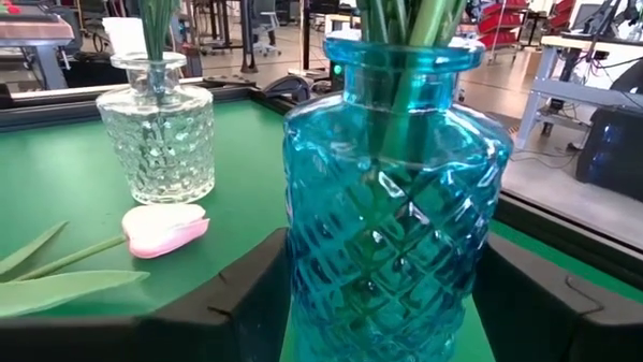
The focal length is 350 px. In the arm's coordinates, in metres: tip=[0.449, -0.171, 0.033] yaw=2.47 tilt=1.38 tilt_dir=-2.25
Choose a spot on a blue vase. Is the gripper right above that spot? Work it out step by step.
Blue vase: at (389, 204)
Going straight down, the gripper lands at: (373, 249)
Gap right in the picture ≈ -0.001 m
Gap up in the picture ≈ -0.018 m (as if seen from straight overhead; perspective puts the point's pixel above the landing spot)
Picture right, in the arm's axes = (cos(yaw), sin(yaw)) = (cos(2.47), sin(2.47)) = (-0.783, 0.622)
Picture up, in the arm's axes = (-sin(yaw), cos(yaw)) = (-0.622, -0.783)
Move = gap right × picture right + gap up × picture up = -0.001 × (-0.783, 0.622) + (-0.018) × (-0.622, -0.783) = (0.012, 0.013) m
New position = tip + move = (0.449, -0.171) + (0.012, 0.013) = (0.461, -0.158) m
Distance to move = √(0.012² + 0.013²) = 0.018 m
Lined up (within 0.02 m)? 0.018 < 0.02, so yes
